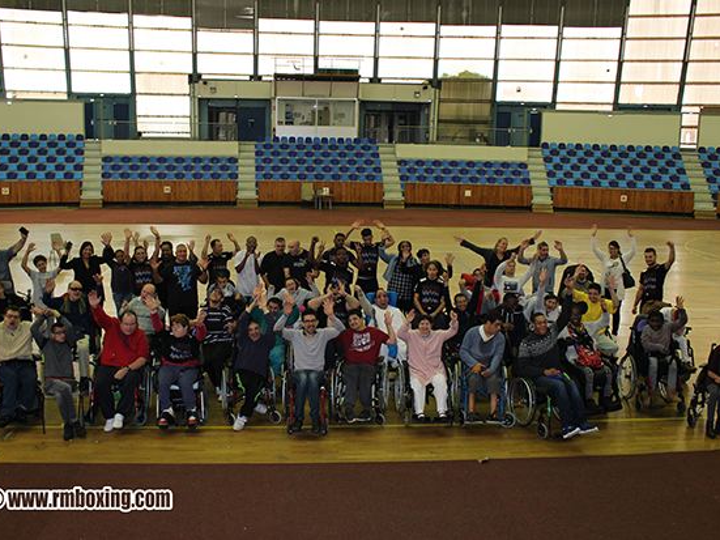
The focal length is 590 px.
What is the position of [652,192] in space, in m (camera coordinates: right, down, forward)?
(14.34, -3.78, 29.31)

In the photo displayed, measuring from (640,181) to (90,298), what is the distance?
1150 inches

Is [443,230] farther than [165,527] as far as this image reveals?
Yes

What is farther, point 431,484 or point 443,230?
point 443,230

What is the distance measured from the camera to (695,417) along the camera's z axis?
691cm

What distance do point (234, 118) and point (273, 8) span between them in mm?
6512

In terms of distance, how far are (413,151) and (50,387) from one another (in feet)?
88.8

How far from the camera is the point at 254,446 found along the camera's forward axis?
618 cm

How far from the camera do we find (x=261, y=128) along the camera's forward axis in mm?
33908

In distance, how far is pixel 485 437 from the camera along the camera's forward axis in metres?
6.55

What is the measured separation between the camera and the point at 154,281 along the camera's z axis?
867cm

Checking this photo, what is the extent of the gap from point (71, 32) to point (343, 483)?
3386 centimetres

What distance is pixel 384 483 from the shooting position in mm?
5538

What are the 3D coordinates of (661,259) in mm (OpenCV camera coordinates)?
(8504, -295, 16860)

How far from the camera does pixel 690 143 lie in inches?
1308

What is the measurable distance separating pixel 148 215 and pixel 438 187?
13.9 m

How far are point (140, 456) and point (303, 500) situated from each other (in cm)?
184

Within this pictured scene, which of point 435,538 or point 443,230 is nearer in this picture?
point 435,538

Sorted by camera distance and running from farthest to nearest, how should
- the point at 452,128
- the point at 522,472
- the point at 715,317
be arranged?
the point at 452,128
the point at 715,317
the point at 522,472

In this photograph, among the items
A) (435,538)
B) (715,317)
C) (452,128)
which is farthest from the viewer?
(452,128)

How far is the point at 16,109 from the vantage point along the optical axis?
94.2 feet

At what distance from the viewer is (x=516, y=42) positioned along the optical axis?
34094 millimetres

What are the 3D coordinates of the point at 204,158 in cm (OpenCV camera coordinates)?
(-786, -561, 2967)
